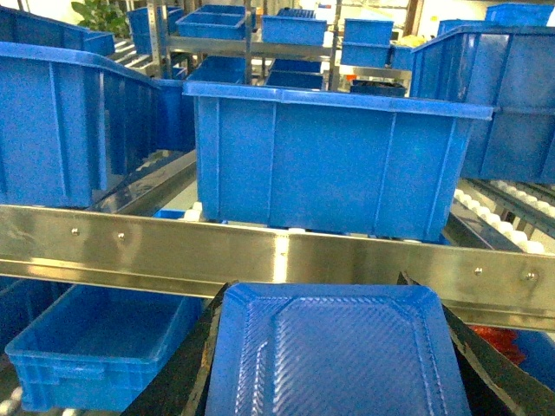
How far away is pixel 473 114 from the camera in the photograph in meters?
0.38

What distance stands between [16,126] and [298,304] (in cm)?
44.6

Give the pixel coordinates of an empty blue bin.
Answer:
(96,347)

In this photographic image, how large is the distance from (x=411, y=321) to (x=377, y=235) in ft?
1.25

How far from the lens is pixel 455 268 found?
1.278 ft

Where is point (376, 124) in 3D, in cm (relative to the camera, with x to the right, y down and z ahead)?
(10.2, -10.3, 39.0)

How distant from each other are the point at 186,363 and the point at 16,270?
0.49 metres

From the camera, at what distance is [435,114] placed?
381 mm

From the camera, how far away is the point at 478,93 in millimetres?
767

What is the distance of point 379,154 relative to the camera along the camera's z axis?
0.40 meters

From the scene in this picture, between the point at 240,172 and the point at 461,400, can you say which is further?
the point at 240,172

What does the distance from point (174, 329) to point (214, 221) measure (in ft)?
1.60

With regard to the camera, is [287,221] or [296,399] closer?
[296,399]

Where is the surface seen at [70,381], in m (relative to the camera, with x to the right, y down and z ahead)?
(-0.448, 0.346, 0.732)

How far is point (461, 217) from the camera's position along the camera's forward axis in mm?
476

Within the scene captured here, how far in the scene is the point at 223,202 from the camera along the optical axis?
439mm

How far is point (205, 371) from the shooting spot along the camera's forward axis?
65mm

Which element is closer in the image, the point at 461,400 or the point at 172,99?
the point at 461,400
